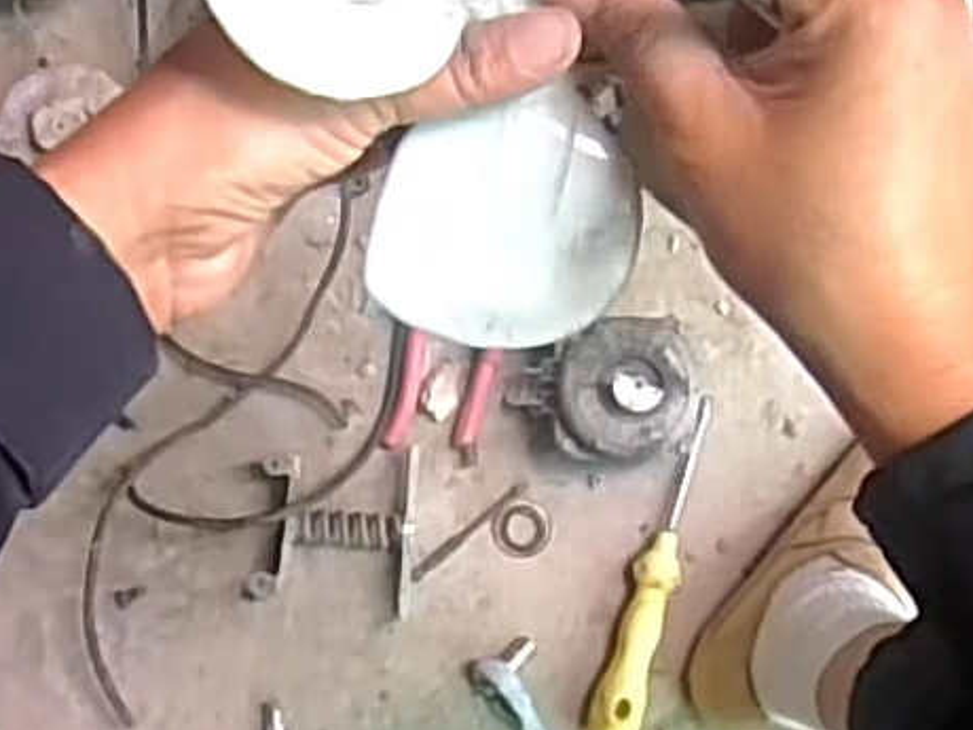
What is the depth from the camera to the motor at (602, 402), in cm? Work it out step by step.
Edges: (505, 392), (701, 392)
Physical size parallel to the image plane ≈ 11.3 cm
Size in the image = 701 - 505 = 196 px
Focal length ≈ 1330 px
Distance = focal length × physical size / size in the image = 1330 × 11.3 / 196 = 76.7 cm
